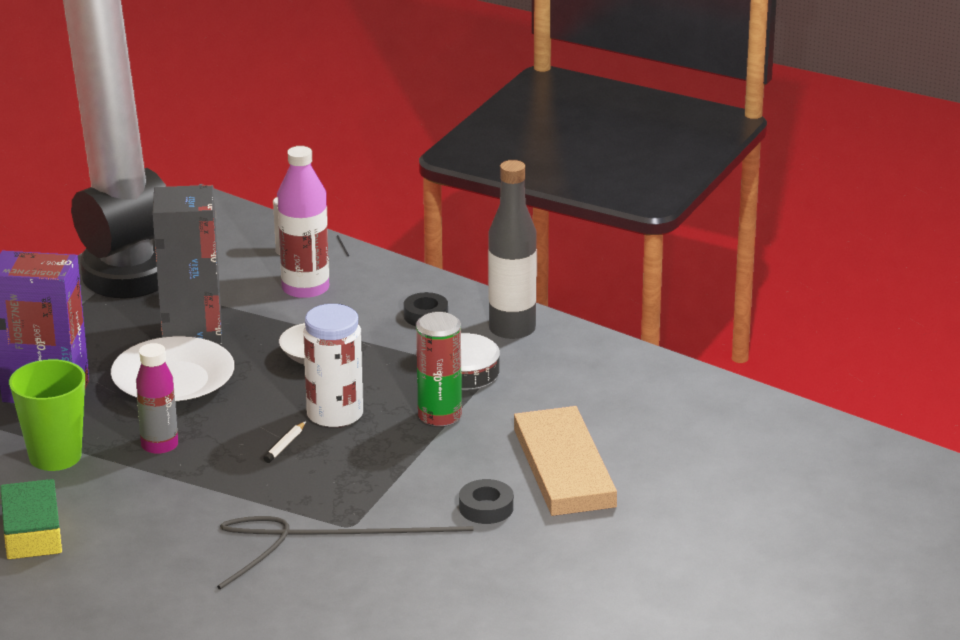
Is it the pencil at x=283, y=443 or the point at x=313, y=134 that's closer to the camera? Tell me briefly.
the pencil at x=283, y=443

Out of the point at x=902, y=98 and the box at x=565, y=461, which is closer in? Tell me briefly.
The box at x=565, y=461, by the look of it.

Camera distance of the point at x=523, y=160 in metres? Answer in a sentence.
It's 4.07 metres away.

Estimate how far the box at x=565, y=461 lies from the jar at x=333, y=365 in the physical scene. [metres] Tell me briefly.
About 0.30 metres apart.

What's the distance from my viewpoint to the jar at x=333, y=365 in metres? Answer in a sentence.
It's roughly 3.09 metres from the lens.

